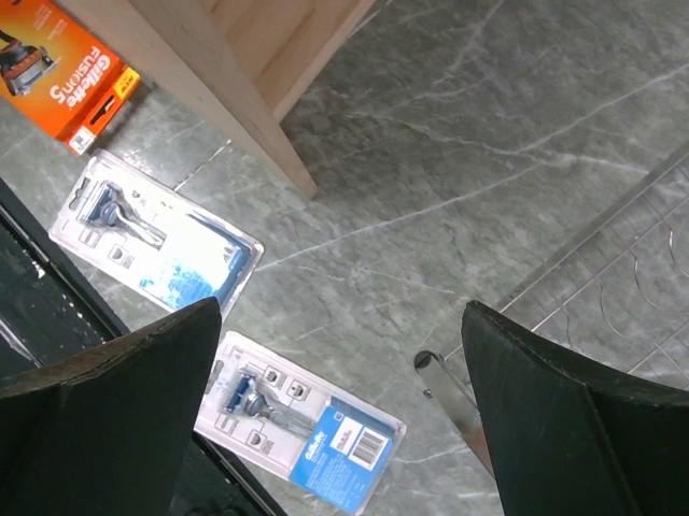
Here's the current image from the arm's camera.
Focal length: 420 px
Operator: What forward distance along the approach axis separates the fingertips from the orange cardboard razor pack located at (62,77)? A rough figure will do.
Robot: Around 30 cm.
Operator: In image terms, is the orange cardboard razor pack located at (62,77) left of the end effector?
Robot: Yes.
